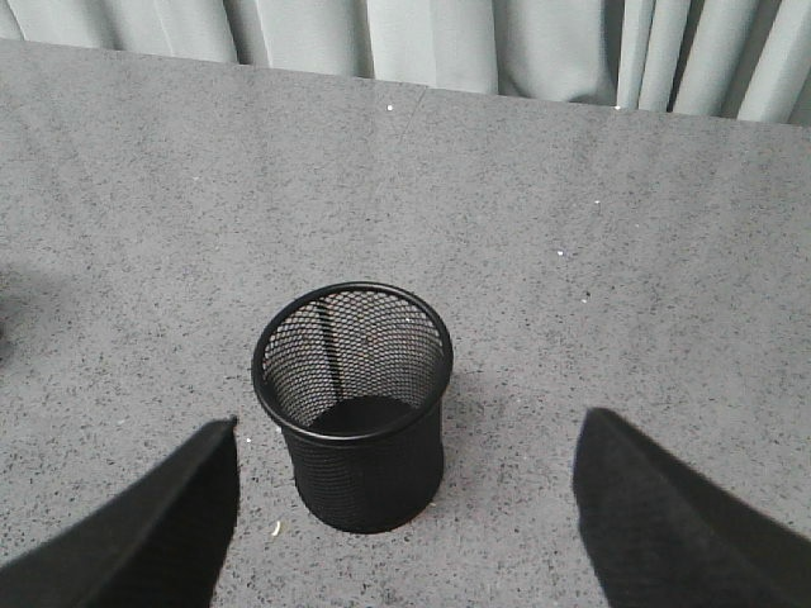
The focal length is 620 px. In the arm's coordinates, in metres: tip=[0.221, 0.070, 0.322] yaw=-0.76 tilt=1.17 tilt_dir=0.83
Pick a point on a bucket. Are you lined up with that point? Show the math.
Bucket: pixel (354, 400)
Going straight down, the gripper lands: below the image
Gap right in the image ≈ -0.043 m
Gap up in the image ≈ 0.154 m
Image right, in the arm's axes = (cos(yaw), sin(yaw)) = (cos(-0.76), sin(-0.76)) = (0.725, -0.689)
Image up, in the arm's axes = (-sin(yaw), cos(yaw)) = (0.689, 0.725)
Move = gap right × image right + gap up × image up = -0.043 × (0.725, -0.689) + 0.154 × (0.689, 0.725) = (0.075, 0.141) m
New position = tip + move = (0.221, 0.070) + (0.075, 0.141) = (0.296, 0.211) m
Length of the move = √(0.075² + 0.141²) = 0.160 m
Lined up (within 0.02 m)? 0.160 ≥ 0.02, so no
